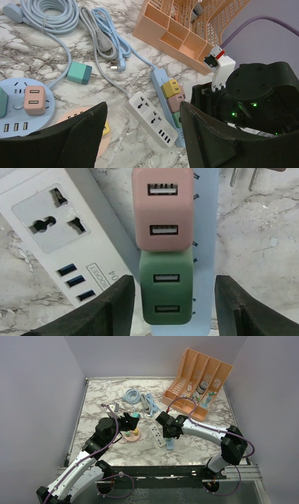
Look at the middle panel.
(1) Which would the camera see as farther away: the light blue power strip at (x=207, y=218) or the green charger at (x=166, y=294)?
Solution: The light blue power strip.
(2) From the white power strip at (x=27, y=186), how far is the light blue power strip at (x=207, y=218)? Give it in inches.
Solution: 4.1 in.
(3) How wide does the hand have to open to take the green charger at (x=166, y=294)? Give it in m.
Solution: 0.025 m.
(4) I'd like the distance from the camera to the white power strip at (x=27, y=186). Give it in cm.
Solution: 15.7 cm.
